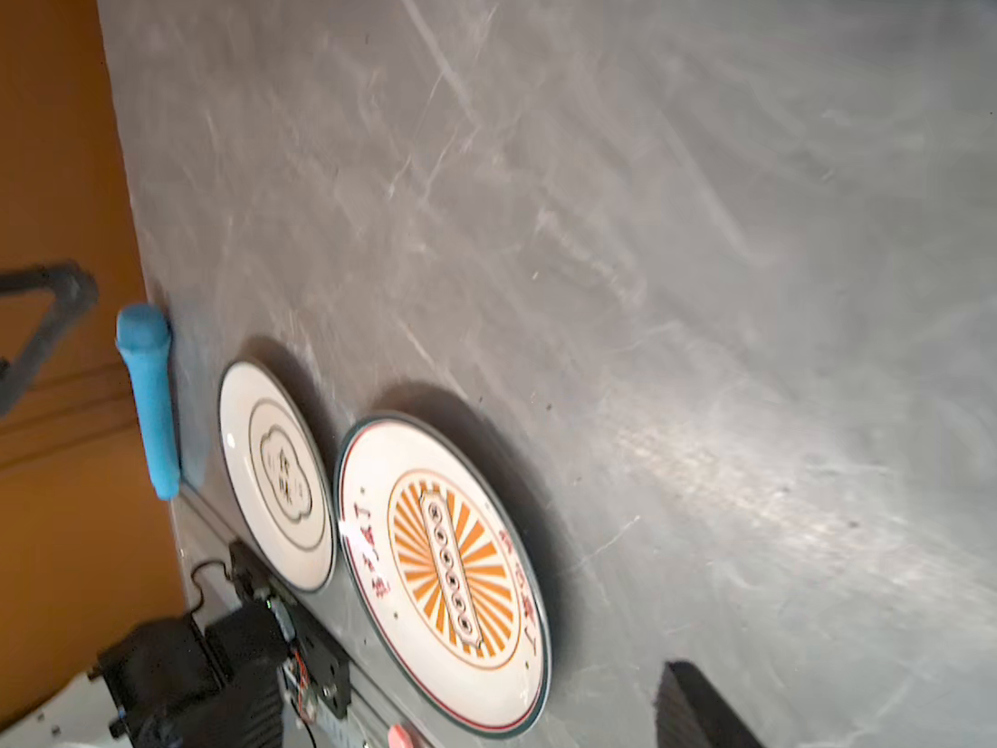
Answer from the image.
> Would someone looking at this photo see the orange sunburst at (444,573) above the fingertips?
Yes.
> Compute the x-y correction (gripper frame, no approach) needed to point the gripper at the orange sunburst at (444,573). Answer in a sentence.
Aligning the claw with the orange sunburst at (444,573) in the gripper frame takes 1.0 centimeters to the left and 18.3 centimeters down.
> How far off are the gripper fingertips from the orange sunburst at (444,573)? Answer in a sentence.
Measured from the fingertips, the orange sunburst at (444,573) is 27.1 centimeters away.
